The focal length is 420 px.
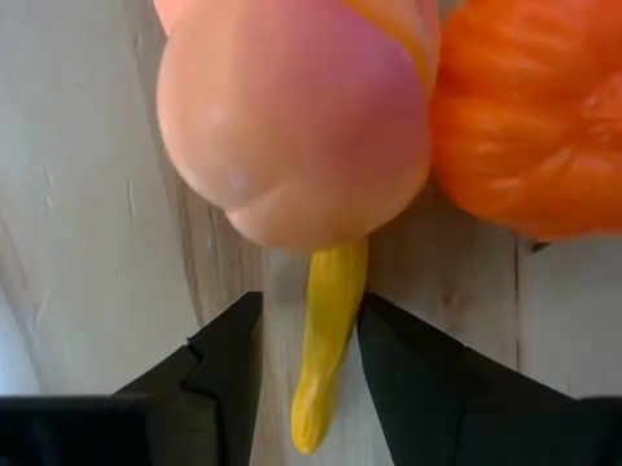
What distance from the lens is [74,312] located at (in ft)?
0.375

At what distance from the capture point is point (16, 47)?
95 millimetres

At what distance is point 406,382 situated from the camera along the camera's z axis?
78mm

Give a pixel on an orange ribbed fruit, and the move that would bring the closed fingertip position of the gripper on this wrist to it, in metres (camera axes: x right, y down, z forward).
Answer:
(561, 117), offset (0.036, -0.037, -0.046)

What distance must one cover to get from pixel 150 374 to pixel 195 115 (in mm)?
41

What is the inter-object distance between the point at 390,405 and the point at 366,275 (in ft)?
0.103

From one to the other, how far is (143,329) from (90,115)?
59mm

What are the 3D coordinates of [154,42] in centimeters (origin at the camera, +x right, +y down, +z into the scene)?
(-3.6, -4.4, 9.4)

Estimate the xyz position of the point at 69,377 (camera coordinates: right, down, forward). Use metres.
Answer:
(-0.074, 0.044, 0.121)

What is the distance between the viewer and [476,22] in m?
0.064

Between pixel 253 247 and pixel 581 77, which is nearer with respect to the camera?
pixel 581 77

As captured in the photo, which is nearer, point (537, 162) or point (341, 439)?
point (537, 162)

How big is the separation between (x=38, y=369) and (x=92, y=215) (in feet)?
0.181

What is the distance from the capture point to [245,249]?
0.352 ft

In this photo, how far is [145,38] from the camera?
3.69 inches

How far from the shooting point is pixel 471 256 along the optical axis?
0.107 meters

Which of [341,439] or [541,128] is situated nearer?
[541,128]

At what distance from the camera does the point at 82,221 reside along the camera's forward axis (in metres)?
0.107
